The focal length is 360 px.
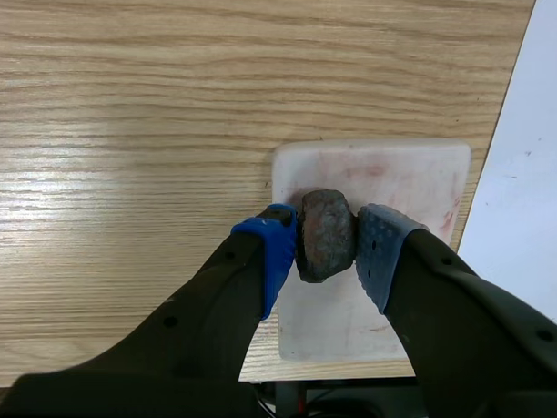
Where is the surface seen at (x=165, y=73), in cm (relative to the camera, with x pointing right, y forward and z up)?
(-3.3, 10.7, 4.0)

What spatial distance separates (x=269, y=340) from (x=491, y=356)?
10.9cm

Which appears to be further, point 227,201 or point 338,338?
point 338,338

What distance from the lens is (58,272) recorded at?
0.144m

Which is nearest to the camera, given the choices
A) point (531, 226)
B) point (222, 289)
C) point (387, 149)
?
point (222, 289)

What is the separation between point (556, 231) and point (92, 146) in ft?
0.576

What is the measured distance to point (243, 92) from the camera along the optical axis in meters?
0.110

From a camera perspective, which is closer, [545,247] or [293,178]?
[293,178]

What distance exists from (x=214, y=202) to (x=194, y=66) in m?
0.046

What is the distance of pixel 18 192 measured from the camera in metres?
0.125

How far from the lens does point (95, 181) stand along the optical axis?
12.4cm

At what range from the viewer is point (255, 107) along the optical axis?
11.3 centimetres

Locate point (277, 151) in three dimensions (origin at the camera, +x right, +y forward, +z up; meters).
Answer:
(0.000, 0.112, 0.018)

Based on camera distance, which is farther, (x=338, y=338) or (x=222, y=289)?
(x=338, y=338)

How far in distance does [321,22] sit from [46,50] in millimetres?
78

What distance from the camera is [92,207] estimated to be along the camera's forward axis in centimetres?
12.9

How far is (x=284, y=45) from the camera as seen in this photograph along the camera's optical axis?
104 mm

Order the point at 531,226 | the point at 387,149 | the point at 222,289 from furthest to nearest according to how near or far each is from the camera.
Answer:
the point at 531,226
the point at 387,149
the point at 222,289

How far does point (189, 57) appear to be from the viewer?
0.105 meters

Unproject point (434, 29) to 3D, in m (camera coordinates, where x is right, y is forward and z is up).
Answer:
(0.045, 0.102, 0.052)

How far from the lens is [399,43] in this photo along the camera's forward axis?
104mm

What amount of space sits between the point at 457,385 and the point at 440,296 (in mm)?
22

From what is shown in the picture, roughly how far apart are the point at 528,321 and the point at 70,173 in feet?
0.451
